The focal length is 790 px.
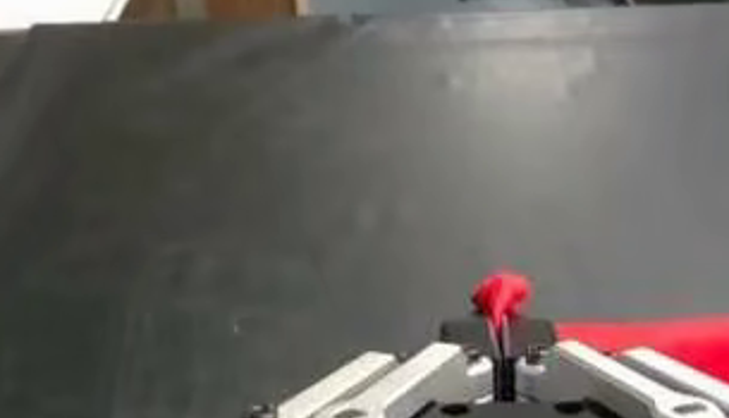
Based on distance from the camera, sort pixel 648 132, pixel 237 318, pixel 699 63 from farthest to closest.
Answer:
pixel 699 63
pixel 648 132
pixel 237 318

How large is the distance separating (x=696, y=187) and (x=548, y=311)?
0.419 ft

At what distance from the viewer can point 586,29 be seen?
54.9 centimetres

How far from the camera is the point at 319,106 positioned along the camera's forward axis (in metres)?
0.487

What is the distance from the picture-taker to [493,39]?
54.2 cm

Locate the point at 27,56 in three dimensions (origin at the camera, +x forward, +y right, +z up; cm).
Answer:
(55.2, -22.5, 10.4)

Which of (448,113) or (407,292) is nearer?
(407,292)

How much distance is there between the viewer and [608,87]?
488 mm

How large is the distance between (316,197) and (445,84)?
0.438 feet

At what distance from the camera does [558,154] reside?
0.436m

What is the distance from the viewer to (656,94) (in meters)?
0.478

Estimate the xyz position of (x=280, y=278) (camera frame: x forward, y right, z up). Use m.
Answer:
(0.374, -0.037, -0.031)

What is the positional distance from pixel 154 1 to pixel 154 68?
2.161ft

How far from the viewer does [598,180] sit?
1.361ft

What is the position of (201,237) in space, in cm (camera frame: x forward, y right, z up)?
(39.8, -7.8, -1.3)

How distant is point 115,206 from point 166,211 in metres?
0.027

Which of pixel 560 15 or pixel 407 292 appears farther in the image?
pixel 560 15

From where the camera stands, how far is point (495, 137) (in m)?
0.452

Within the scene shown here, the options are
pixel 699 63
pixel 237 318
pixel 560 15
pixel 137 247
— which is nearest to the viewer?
pixel 237 318

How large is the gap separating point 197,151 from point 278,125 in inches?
1.93

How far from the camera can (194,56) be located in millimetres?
542

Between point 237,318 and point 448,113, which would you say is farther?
point 448,113

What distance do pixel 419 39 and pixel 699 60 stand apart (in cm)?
19.4
